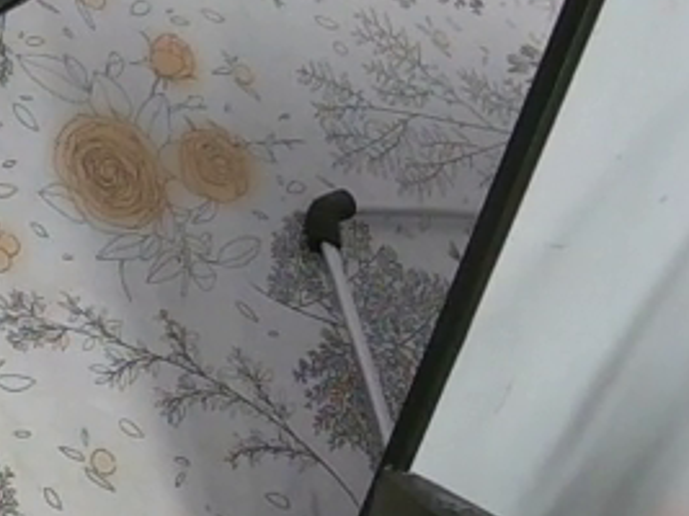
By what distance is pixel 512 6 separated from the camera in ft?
1.74

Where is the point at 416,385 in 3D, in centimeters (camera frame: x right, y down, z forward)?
(1.5, 2.8, 25.5)

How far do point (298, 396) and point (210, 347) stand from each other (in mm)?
34

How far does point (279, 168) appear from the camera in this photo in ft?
1.26

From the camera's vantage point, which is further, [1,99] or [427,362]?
[1,99]

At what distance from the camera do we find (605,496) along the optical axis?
1.094 ft

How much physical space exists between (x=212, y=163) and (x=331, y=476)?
106 millimetres

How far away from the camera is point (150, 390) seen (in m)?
0.31

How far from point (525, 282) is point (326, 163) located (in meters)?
0.16

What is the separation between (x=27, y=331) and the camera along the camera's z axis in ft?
0.95

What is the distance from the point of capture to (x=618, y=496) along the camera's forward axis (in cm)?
33.8

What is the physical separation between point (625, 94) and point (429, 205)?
183 mm

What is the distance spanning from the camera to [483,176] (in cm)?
46.1

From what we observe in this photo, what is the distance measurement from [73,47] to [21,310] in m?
0.10

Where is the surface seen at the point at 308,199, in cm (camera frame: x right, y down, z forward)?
(-1.4, -1.9, 38.7)

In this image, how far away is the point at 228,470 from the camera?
0.32m

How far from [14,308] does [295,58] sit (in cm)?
16.6

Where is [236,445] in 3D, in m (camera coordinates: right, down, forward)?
(-0.031, 0.054, 0.322)

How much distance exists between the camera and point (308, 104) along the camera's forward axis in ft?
1.34
